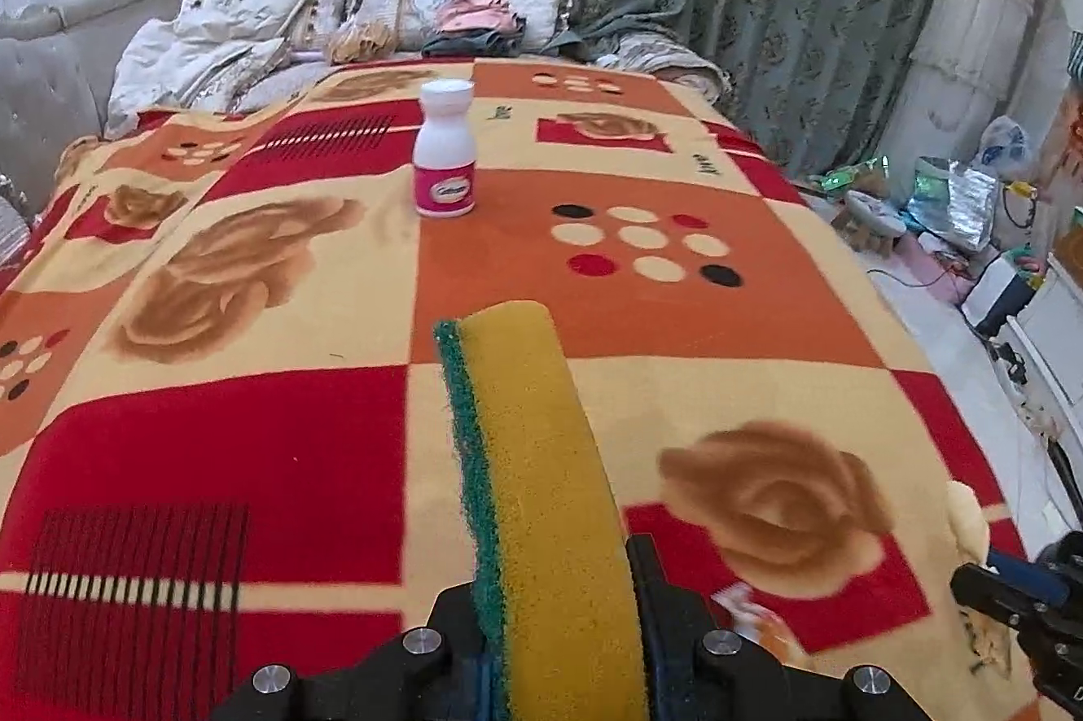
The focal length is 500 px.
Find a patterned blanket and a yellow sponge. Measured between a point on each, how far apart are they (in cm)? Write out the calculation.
Patterned blanket: at (268, 452), depth ≈ 21.6 cm
Yellow sponge: at (545, 500), depth ≈ 9.0 cm
Difference across the image ≈ 14.4 cm
Depth difference = 21.6 − 9.0 = 12.6 cm
Distance = √(difference across the image² + depth difference²) = √(14.4² + 12.6²) = 19.1 cm
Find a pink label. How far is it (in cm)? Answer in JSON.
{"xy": [445, 188], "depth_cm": 33.9}
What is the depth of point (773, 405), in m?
0.281
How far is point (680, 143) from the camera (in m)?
0.539
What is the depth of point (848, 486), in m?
0.253
